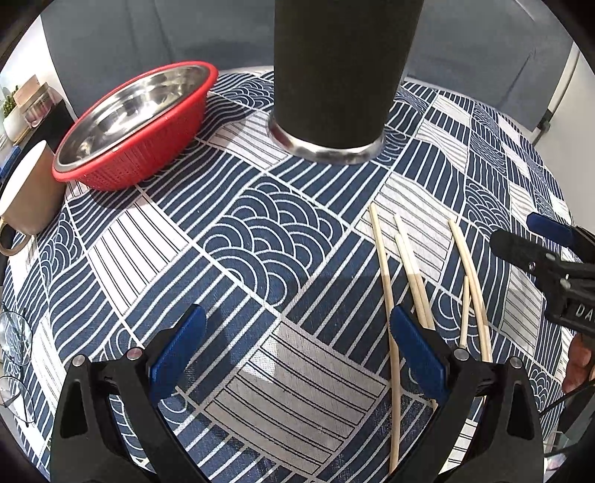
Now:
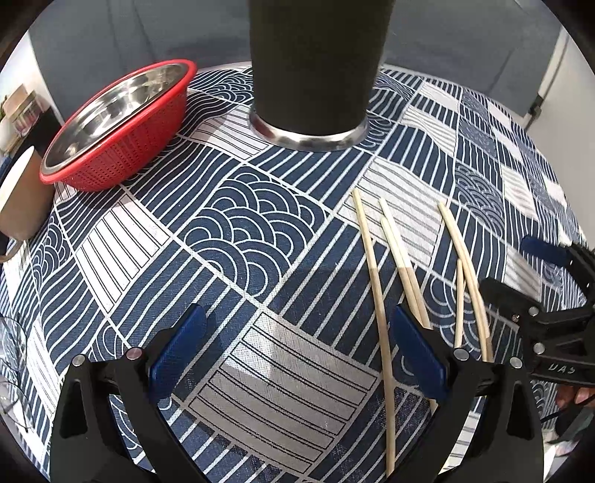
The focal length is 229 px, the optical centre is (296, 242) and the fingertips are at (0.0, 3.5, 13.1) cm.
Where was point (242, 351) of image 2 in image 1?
[260, 358]
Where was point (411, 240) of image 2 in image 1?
[422, 256]
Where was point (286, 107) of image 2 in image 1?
[307, 117]
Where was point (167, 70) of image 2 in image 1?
[186, 71]
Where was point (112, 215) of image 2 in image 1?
[128, 216]
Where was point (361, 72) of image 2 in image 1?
[383, 83]
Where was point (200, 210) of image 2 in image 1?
[220, 218]
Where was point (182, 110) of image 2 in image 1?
[201, 114]
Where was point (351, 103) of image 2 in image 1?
[371, 115]
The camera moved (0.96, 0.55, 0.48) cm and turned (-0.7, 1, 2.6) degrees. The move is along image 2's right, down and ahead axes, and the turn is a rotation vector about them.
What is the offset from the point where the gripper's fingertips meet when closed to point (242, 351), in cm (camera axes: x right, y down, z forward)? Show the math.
In image 1: (260, 358)
Lens distortion: too large to triangulate
Depth ≈ 10.6 cm
Right of the camera ≈ -2.8 cm
Down from the camera ≈ 5.6 cm
From the fingertips = (right, down, depth) − fingertips = (-2.8, 5.6, 10.6) − (0.0, 3.5, 13.1) = (-2.8, 2.1, -2.5) cm
Between the fingers? maybe
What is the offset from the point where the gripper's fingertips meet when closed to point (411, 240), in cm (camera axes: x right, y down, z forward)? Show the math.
In image 1: (422, 256)
Lens distortion: too large to triangulate
Depth ≈ 14.1 cm
Right of the camera ≈ 7.7 cm
Down from the camera ≈ -0.1 cm
From the fingertips = (right, down, depth) − fingertips = (7.7, -0.1, 14.1) − (0.0, 3.5, 13.1) = (7.7, -3.6, 1.0) cm
Between the fingers? no
